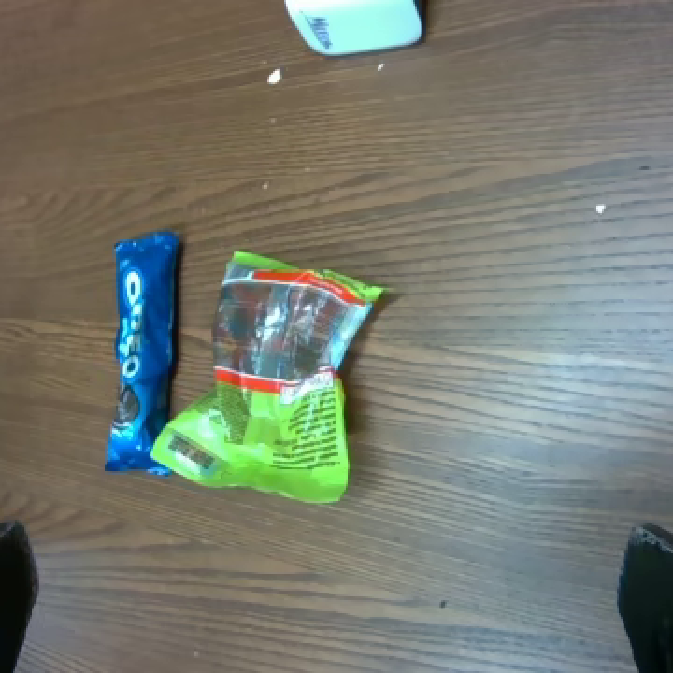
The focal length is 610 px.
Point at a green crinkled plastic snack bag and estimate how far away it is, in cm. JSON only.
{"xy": [257, 438], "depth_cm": 40.1}
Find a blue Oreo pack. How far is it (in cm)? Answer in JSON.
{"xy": [144, 255], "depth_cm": 48.9}
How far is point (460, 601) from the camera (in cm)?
37.5
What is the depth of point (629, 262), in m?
0.354
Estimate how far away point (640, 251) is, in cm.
35.2
